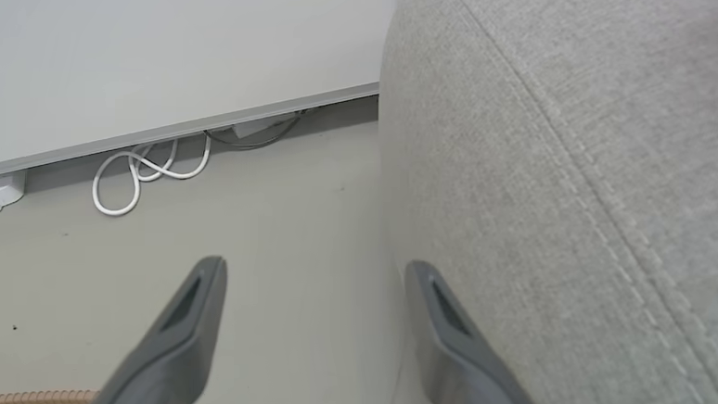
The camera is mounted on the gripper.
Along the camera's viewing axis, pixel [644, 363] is 11.5 cm out.
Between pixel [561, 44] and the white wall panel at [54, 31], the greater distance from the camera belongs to the white wall panel at [54, 31].
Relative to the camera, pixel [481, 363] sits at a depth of 7.5 cm.
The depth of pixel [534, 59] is 19.7 cm.
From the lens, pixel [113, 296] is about 55.6 cm away.
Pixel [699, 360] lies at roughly 10.6 cm from the camera.
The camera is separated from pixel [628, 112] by 15.6 cm.
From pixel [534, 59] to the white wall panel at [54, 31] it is 61.4 cm.
